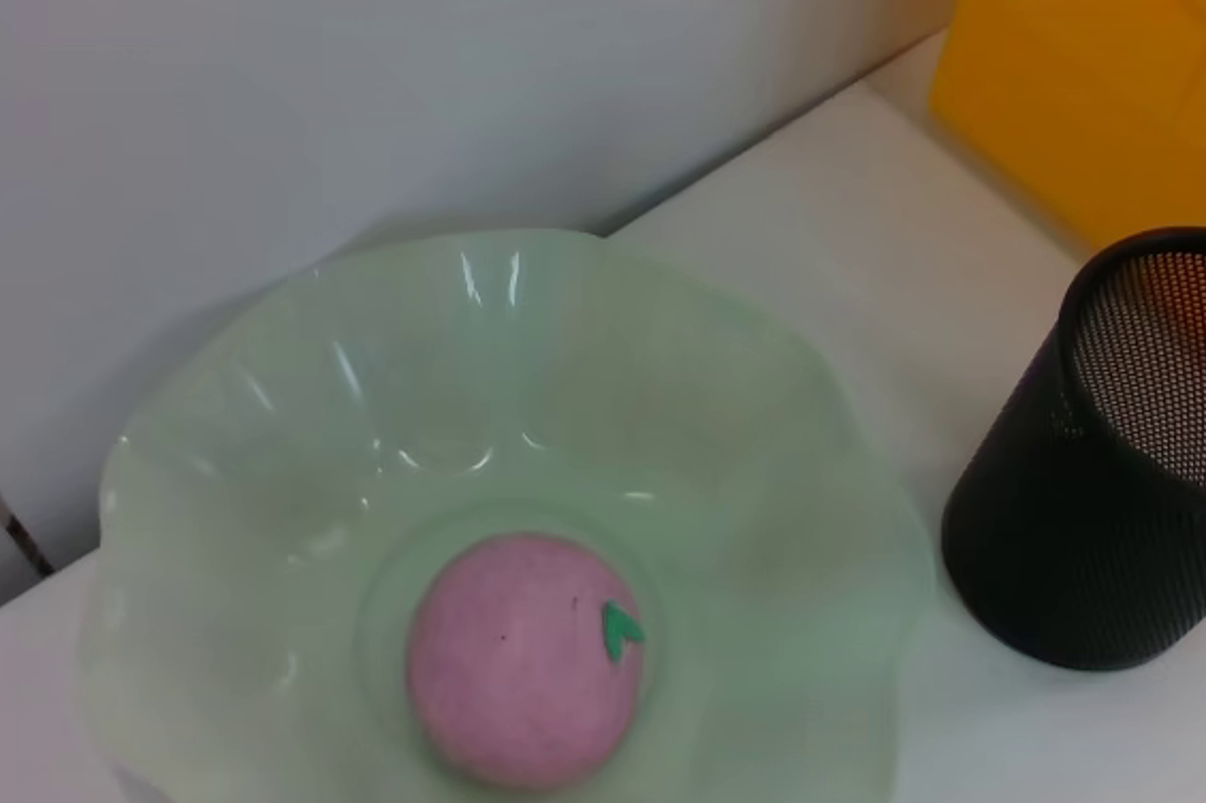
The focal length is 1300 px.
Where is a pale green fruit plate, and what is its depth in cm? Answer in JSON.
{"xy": [417, 400], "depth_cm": 40.0}
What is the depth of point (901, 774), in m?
0.37
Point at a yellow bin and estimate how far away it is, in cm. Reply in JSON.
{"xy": [1130, 112], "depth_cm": 41.5}
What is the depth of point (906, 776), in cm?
37.2
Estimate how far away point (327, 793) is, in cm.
36.0
